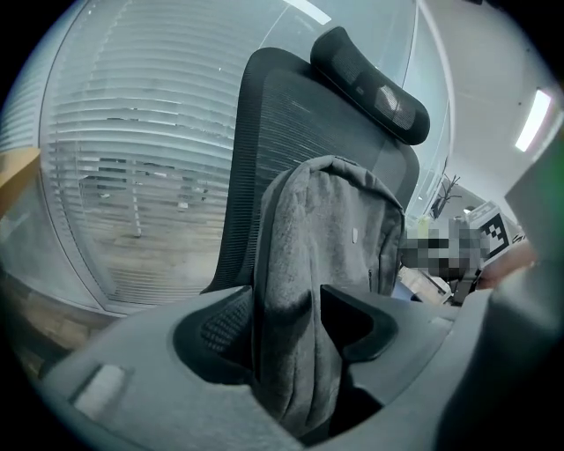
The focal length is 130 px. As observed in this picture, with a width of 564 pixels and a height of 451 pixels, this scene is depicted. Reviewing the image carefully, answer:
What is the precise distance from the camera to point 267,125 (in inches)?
7.89

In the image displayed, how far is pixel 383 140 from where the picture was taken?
0.285 metres

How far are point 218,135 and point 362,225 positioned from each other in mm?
327

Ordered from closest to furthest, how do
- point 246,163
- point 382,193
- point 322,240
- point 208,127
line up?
point 322,240 < point 382,193 < point 246,163 < point 208,127

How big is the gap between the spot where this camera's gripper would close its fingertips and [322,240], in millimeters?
54

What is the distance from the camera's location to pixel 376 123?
24.9 centimetres

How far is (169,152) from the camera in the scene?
0.230 metres

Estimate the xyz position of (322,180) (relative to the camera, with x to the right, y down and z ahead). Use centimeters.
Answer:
(4.0, -4.5, 12.7)

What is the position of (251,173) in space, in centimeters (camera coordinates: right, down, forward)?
(-4.8, -7.7, 19.2)

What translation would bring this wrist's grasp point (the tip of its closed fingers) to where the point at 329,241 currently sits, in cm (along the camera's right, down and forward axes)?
(4.0, -3.6, 2.3)

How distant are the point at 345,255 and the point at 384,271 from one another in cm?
10.3

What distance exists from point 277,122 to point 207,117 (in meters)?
0.154

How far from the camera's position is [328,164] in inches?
4.83

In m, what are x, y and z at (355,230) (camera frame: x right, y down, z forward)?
(0.088, 0.007, 0.150)

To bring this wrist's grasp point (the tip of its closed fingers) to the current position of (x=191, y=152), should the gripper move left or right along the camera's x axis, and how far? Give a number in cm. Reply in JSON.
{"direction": "left", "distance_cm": 21.9}

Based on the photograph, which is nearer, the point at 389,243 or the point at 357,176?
the point at 357,176

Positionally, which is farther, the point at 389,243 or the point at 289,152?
the point at 289,152

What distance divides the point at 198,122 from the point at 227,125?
6.3 centimetres

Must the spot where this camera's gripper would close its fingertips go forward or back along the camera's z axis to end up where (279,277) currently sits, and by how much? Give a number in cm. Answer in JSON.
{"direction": "back", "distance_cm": 2.7}

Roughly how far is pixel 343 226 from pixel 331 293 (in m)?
0.084

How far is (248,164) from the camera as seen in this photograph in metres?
0.187

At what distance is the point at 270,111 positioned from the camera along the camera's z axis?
19.0 cm

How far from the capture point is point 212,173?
314 mm

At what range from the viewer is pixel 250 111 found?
16.5 centimetres

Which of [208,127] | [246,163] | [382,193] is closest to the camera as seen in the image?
[382,193]

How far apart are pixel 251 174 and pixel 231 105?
188 mm
